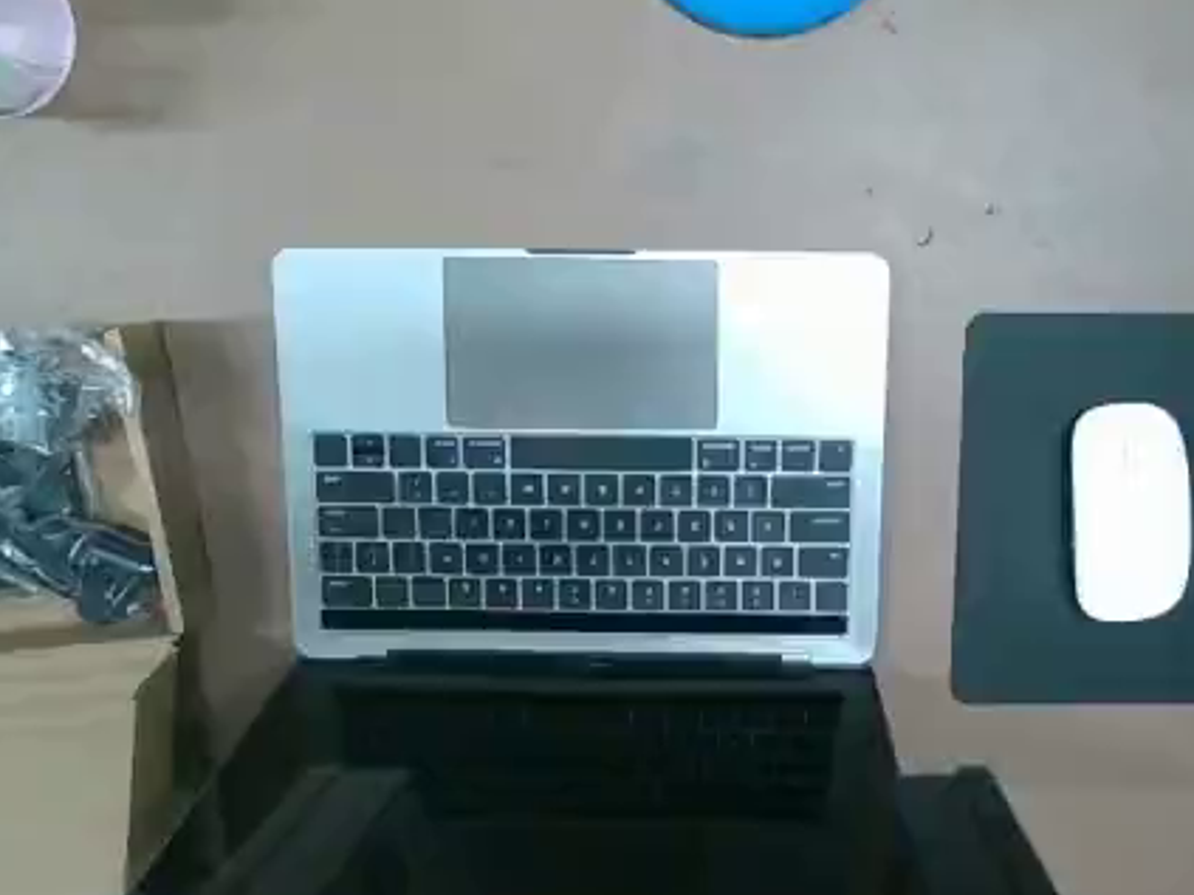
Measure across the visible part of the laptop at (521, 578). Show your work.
Actual span ≈ 30.6 cm
Endpoints: (292, 578), (879, 578)
Span in the image = 879 - 292 = 587 px
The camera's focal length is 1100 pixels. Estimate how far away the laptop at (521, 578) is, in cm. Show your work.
Depth = focal length * actual span / span in the image = 1100 * 30.6 / 587 = 57.3 cm
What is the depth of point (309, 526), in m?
0.564
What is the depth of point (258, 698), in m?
0.585
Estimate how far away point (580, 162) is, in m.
0.536
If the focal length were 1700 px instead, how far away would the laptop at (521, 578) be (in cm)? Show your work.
Depth = focal length * actual span / span in the image = 1700 * 30.6 / 587 = 88.6 cm
